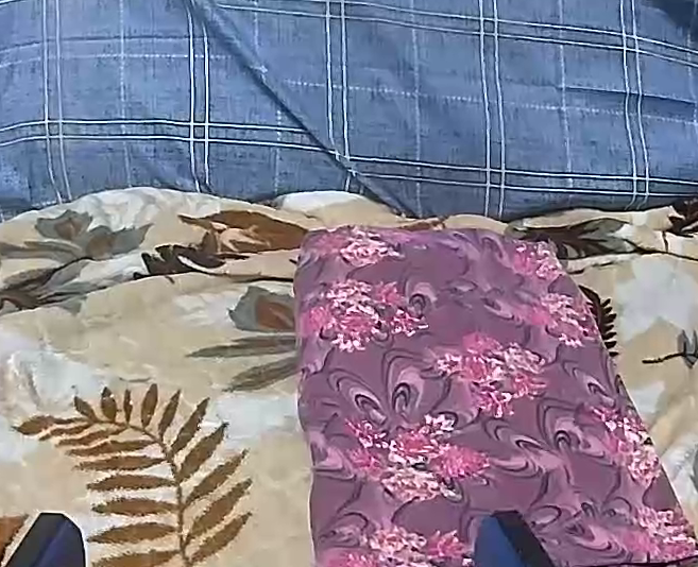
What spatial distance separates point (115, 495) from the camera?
13.43 inches

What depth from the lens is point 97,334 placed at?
450 mm

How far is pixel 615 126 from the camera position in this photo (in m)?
0.622

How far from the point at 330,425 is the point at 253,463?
0.057 m

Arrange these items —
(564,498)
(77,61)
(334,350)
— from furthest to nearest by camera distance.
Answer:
1. (77,61)
2. (334,350)
3. (564,498)

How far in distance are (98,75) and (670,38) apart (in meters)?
0.595

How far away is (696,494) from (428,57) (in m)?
0.450

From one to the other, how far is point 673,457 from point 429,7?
45.9 cm

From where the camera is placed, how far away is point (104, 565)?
305 mm

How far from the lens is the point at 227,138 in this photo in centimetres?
61.2

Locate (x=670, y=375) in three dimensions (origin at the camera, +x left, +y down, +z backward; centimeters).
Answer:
(-24.7, 6.4, -45.4)

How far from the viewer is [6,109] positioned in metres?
0.583

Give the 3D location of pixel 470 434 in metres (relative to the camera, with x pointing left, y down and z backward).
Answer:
(-0.069, 0.084, -0.360)

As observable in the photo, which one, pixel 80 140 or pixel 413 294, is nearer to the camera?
pixel 413 294

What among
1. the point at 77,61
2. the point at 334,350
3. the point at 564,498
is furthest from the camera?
the point at 77,61

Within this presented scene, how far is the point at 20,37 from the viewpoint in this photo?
22.50 inches

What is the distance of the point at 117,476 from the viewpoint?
35.2 centimetres

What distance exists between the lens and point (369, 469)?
0.335 metres

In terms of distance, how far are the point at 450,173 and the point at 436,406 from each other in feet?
1.048

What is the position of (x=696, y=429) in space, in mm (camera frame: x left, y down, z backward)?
(-232, 90, -383)

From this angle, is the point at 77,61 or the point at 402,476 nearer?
the point at 402,476

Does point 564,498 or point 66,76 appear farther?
point 66,76

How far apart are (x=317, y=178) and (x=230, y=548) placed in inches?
15.32
